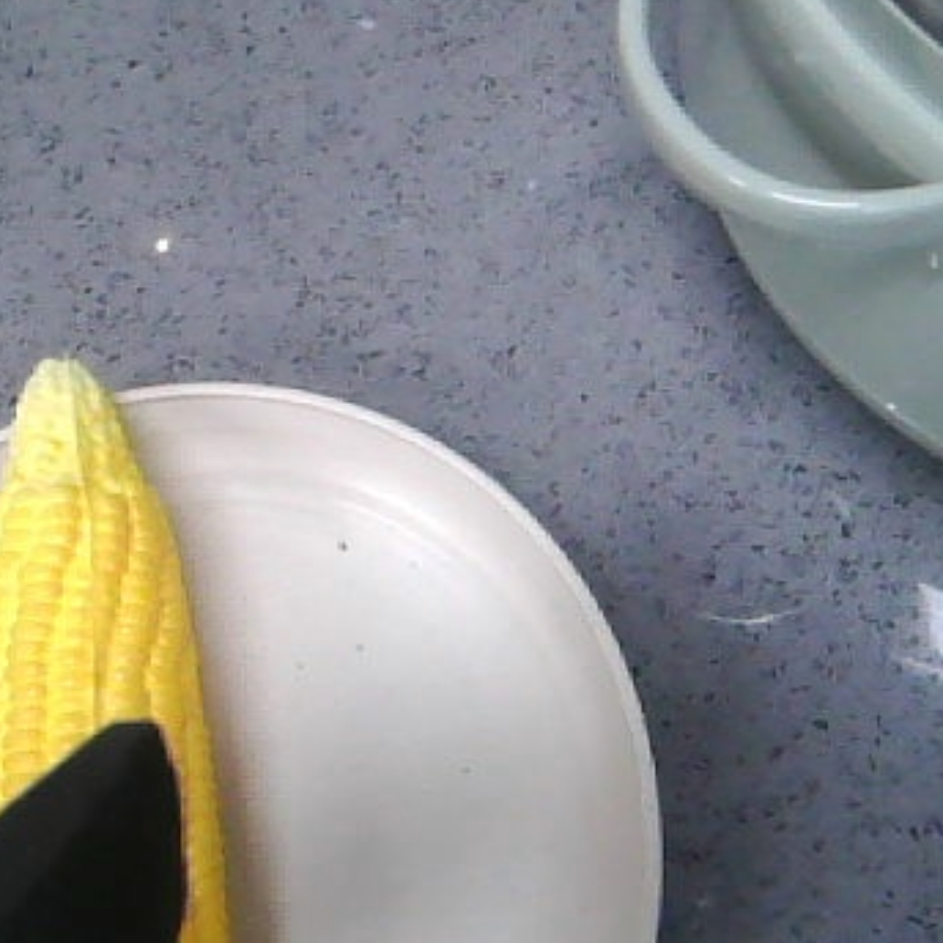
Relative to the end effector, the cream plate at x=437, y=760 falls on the left.
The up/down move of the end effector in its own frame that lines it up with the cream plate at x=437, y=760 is 4 inches down.
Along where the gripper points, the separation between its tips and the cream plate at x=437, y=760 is 6 inches.
